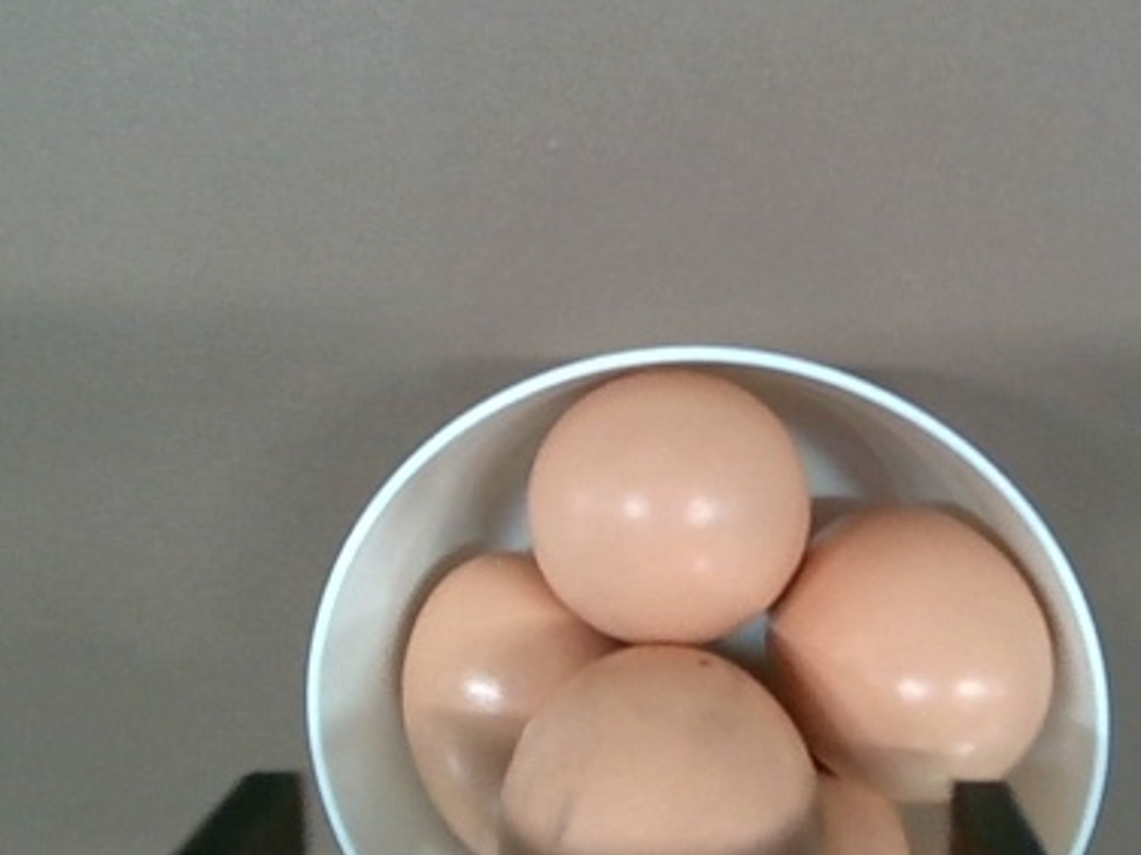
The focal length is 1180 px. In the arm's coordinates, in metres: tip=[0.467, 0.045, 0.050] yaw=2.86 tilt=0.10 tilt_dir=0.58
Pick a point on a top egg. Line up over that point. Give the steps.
Top egg: pixel (663, 820)
Going straight down, the gripper lands at: (637, 810)
Error right in the picture ≈ 0.006 m
Error up in the picture ≈ 0.009 m
Picture right, in the arm's axes = (cos(yaw), sin(yaw)) = (cos(2.86), sin(2.86)) = (-0.961, 0.278)
Picture up, in the arm's axes = (-sin(yaw), cos(yaw)) = (-0.278, -0.961)
Move = error right × picture right + error up × picture up = 0.006 × (-0.961, 0.278) + 0.009 × (-0.278, -0.961) = (-0.008, -0.007) m
New position = tip + move = (0.467, 0.045) + (-0.008, -0.007) = (0.459, 0.038) m
Length of the move = √((-0.008)² + (-0.007)²) = 0.011 m
Lined up already (within 0.02 m)? 0.011 < 0.02, so yes
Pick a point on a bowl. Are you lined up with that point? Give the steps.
Bowl: pixel (344, 665)
Going straight down, the gripper lands at: (637, 810)
Error right in the picture ≈ -0.048 m
Error up in the picture ≈ 0.013 m
Picture right, in the arm's axes = (cos(yaw), sin(yaw)) = (cos(2.86), sin(2.86)) = (-0.961, 0.278)
Picture up, in the arm's axes = (-sin(yaw), cos(yaw)) = (-0.278, -0.961)
Move = error right × picture right + error up × picture up = -0.048 × (-0.961, 0.278) + 0.013 × (-0.278, -0.961) = (0.043, -0.026) m
New position = tip + move = (0.467, 0.045) + (0.043, -0.026) = (0.510, 0.019) m
Length of the move = √(0.043² + (-0.026)²) = 0.050 m
Lined up (within 0.02 m)? 0.050 ≥ 0.02, so no
